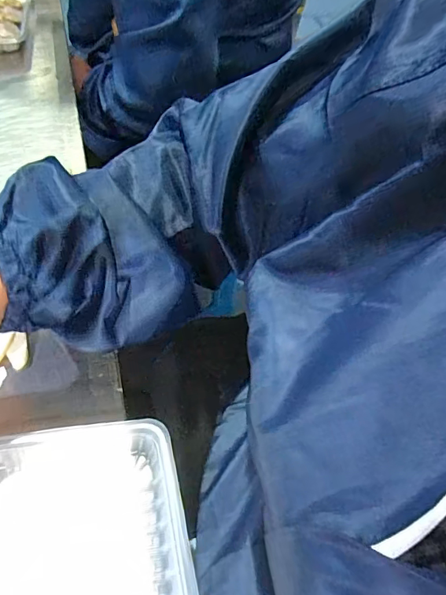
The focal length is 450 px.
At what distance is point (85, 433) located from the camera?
0.986ft

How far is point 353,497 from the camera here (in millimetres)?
177

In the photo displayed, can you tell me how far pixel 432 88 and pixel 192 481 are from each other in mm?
301

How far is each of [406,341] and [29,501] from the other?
249 millimetres

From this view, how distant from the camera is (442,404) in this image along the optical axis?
0.177m

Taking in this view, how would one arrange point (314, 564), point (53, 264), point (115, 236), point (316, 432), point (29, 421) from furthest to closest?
point (29, 421) → point (115, 236) → point (53, 264) → point (316, 432) → point (314, 564)

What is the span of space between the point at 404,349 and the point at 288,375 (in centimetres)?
4.8

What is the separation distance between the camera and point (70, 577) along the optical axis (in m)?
0.279

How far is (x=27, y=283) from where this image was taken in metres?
0.243

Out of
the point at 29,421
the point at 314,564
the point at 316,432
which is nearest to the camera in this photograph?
the point at 314,564

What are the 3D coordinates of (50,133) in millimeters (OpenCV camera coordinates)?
(-215, -199, 519)

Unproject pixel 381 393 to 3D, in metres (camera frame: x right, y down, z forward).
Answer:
(0.059, 0.038, 0.192)

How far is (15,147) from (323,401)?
18.42 inches

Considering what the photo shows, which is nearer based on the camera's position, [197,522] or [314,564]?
[314,564]

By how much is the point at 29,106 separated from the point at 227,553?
533 mm

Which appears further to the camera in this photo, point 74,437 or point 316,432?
point 74,437

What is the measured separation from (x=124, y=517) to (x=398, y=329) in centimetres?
22.0

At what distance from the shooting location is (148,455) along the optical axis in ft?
1.017

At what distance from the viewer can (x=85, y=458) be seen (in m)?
0.302

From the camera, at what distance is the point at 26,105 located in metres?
0.534

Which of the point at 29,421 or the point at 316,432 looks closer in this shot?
the point at 316,432

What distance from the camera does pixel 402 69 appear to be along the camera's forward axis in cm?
18.9

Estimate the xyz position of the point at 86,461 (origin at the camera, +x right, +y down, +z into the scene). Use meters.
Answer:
(-0.098, 0.114, 0.301)
